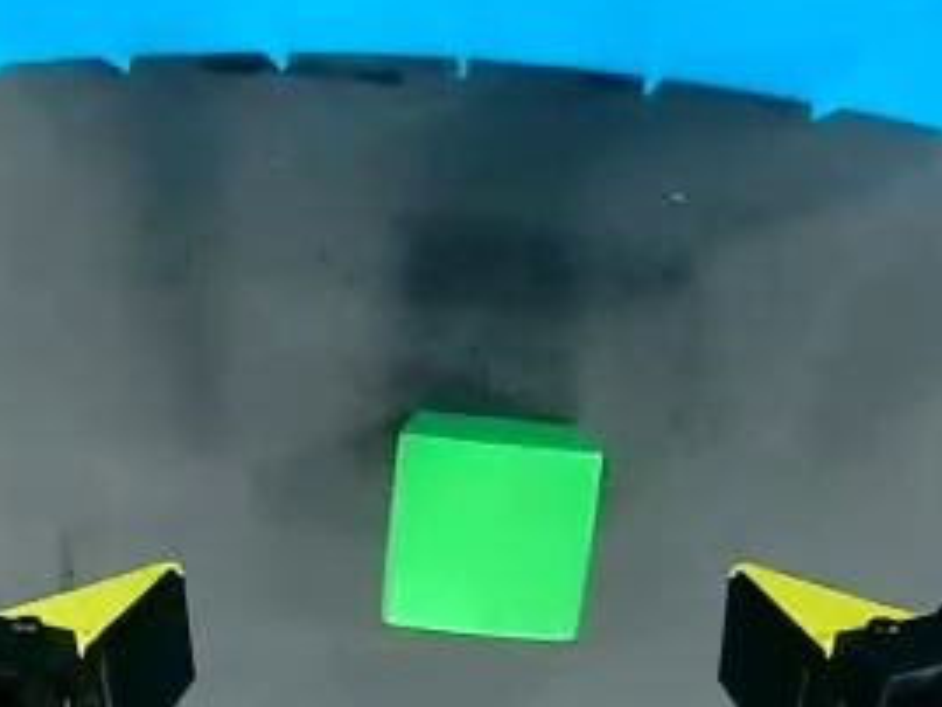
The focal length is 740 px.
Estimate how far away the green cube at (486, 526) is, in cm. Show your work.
Real size ≈ 3.0 cm
Edges: (390, 517), (592, 538)
Apparent size = √((592 - 390)² + (538 - 517)²) = 203 px
Depth = focal length × real size / apparent size = 740 × 3.0 / 203 = 10.9 cm
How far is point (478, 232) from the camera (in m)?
0.13
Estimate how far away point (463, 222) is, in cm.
13.4
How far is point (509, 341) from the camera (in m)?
0.13
